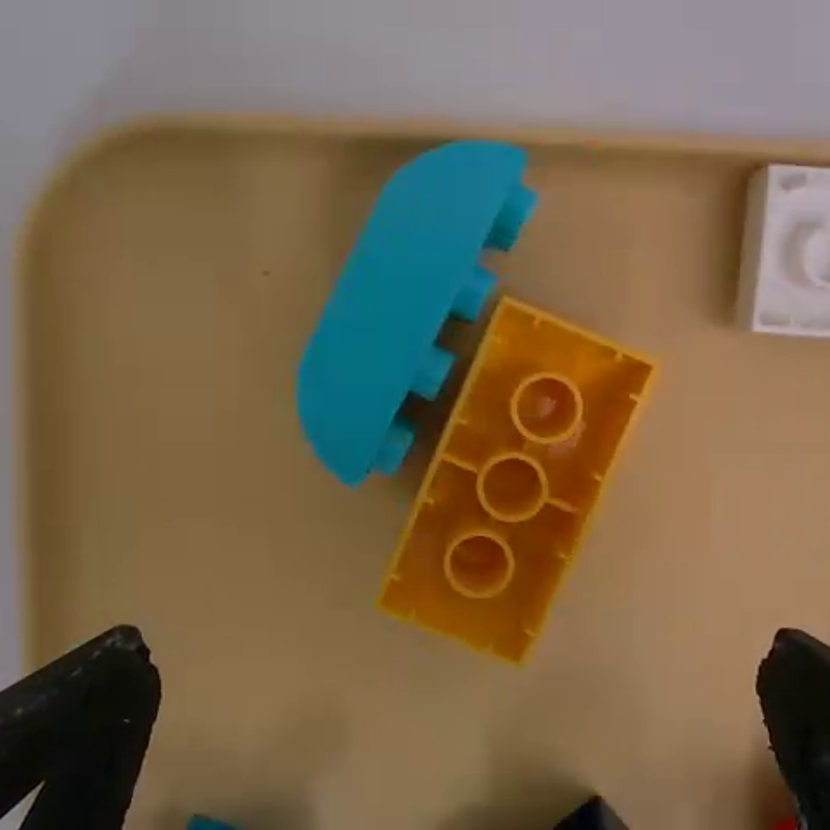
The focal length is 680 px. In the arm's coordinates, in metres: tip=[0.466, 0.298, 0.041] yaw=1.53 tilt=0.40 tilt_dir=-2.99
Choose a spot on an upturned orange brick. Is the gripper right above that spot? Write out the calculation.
Upturned orange brick: at (516, 485)
Spot straight below the gripper: (469, 587)
Error right in the picture ~ 0.009 m
Error up in the picture ~ 0.019 m
Picture right, in the arm's axes = (cos(yaw), sin(yaw)) = (cos(1.53), sin(1.53)) = (0.041, 0.999)
Picture up, in the arm's axes = (-sin(yaw), cos(yaw)) = (-0.999, 0.041)
Move = error right * picture right + error up * picture up = 0.009 * (0.041, 0.999) + 0.019 * (-0.999, 0.041) = (-0.019, 0.010) m
Target = tip + move = (0.466, 0.298) + (-0.019, 0.010) = (0.447, 0.308) m
Distance to move = sqrt((-0.019)**2 + 0.010**2) = 0.021 m
Lined up (within 0.02 m)? 0.021 >= 0.02, so no
